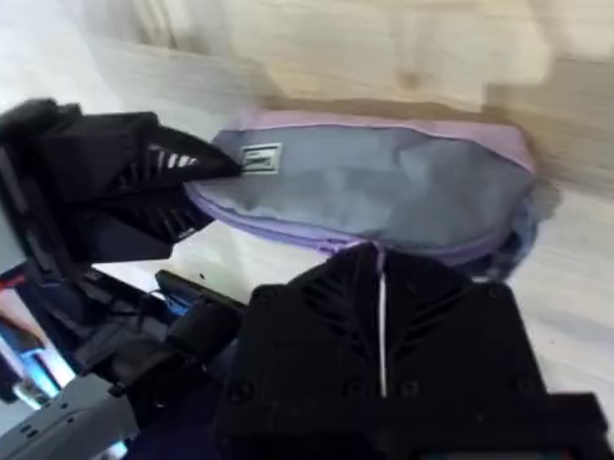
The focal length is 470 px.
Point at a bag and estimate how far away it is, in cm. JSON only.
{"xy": [411, 184], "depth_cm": 23.1}
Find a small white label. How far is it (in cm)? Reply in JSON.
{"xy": [260, 155], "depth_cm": 29.3}
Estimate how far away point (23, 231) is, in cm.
26.9
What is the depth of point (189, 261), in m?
0.542
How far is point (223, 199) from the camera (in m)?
0.281
